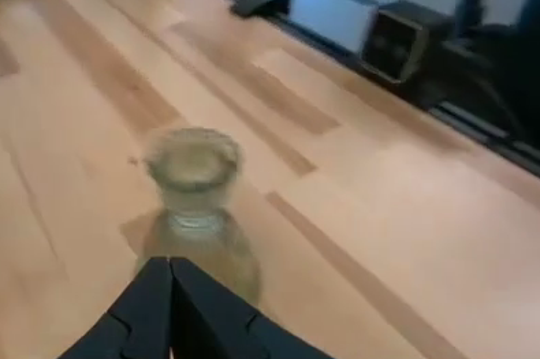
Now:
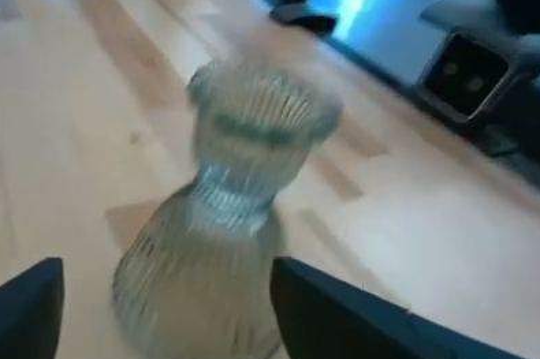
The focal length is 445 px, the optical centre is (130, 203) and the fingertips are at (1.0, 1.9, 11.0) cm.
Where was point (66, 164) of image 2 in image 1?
[84, 194]
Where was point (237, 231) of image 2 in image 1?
[202, 234]
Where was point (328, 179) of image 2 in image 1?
[286, 160]
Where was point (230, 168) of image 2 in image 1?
[186, 206]
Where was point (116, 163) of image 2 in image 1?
[121, 185]
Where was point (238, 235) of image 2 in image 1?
[204, 236]
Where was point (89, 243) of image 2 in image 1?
[113, 253]
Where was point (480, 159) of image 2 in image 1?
[416, 113]
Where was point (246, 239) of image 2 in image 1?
[210, 237]
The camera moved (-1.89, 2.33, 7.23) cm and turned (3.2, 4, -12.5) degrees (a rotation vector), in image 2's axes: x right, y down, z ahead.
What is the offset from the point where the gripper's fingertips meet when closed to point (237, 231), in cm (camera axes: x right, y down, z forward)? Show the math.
In image 1: (202, 234)
Lens distortion: small
Corrected for the turn = (202, 234) rotated by (-3.2, -4, 12.5) degrees = (160, 270)
Parallax in x = 160 - 237 = -77 px
Pixels from centre = 160 - 130 = 30 px
Depth = (focal length * move right - pixels from centre * move ahead) / parallax = (445 * (-1.89) - 30 * 7.23) / (-77) = (-841.05 - 216.9) / (-77) = -1057.95 / (-77) = 13.7 cm
Right of the camera = (x - centre x) * depth / focal length = (237 - 130) * 13.7 / 445 = 3.3 cm
Down from the camera = (y - centre y) * depth / focal length = (231 - 203) * 13.7 / 445 = 0.9 cm
From the fingertips = (right, down, depth) - fingertips = (3.3, 0.9, 13.7) - (1.0, 1.9, 11.0) = (2.3, -1.0, 2.7) cm
Between the fingers? no
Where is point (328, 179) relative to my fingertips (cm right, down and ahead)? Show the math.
In image 1: (286, 160)
Lens distortion: small
Corrected for the turn = (286, 160) rotated by (-3.2, -4, 12.5) degrees = (255, 216)
Parallax in x = 255 - 328 = -73 px
Pixels from centre = 255 - 130 = 125 px
Depth = (focal length * move right - pixels from centre * move ahead) / parallax = (445 * (-1.89) - 125 * 7.23) / (-73) = (-841.05 - 903.75) / (-73) = -1744.8 / (-73) = 23.9 cm
Right of the camera = (x - centre x) * depth / focal length = (328 - 130) * 23.9 / 445 = 10.6 cm
Down from the camera = (y - centre y) * depth / focal length = (179 - 203) * 23.9 / 445 = -1.3 cm
From the fingertips = (right, down, depth) - fingertips = (10.6, -1.3, 23.9) - (1.0, 1.9, 11.0) = (9.6, -3.2, 12.9) cm
Between the fingers? no
